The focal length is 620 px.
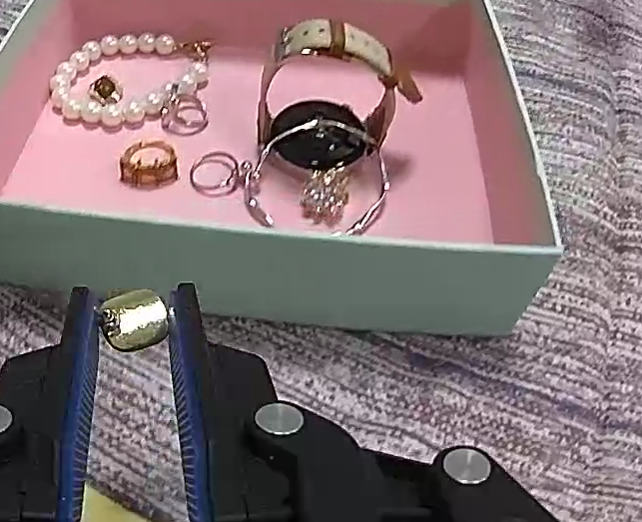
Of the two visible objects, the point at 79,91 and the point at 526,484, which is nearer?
the point at 526,484

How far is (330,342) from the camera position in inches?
7.95

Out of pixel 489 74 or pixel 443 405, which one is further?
pixel 489 74

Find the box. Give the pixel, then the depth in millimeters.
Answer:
(239,265), 176 millimeters

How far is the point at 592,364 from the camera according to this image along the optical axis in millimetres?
200

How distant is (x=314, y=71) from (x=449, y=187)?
0.286 feet

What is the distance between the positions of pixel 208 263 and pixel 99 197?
7.8 centimetres

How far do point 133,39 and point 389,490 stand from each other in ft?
0.835

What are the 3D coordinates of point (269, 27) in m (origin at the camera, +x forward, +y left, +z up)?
(0.272, 0.022, 0.108)

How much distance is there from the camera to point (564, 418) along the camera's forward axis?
19.1 cm

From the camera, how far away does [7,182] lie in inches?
8.75

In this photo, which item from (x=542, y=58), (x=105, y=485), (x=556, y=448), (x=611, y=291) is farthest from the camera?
(x=542, y=58)

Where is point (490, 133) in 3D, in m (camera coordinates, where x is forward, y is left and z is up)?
(0.239, -0.070, 0.048)

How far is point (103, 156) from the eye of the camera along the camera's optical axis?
238 mm

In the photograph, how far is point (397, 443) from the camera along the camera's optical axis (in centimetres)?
18.3

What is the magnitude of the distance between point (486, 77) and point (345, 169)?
0.235 ft

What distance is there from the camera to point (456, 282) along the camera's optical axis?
17.9 centimetres

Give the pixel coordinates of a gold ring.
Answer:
(136, 320)

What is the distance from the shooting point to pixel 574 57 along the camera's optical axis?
11.69 inches
